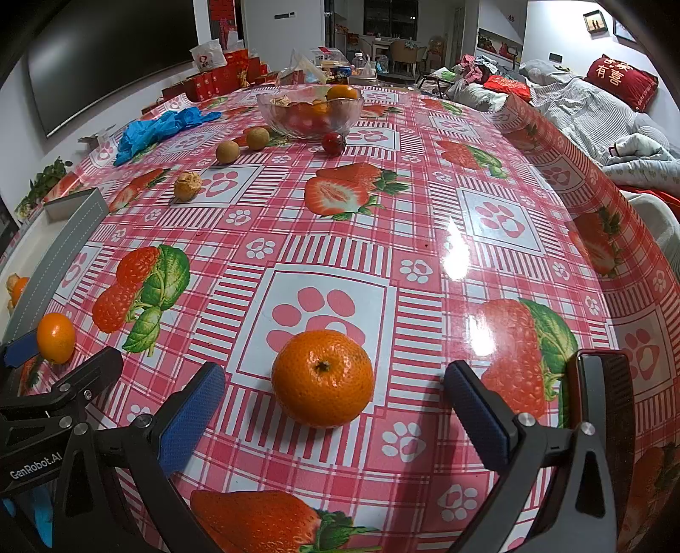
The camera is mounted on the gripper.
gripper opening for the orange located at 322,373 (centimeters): 3.6
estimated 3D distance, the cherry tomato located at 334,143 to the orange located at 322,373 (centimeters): 21.9
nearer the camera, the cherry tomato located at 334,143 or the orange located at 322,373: orange
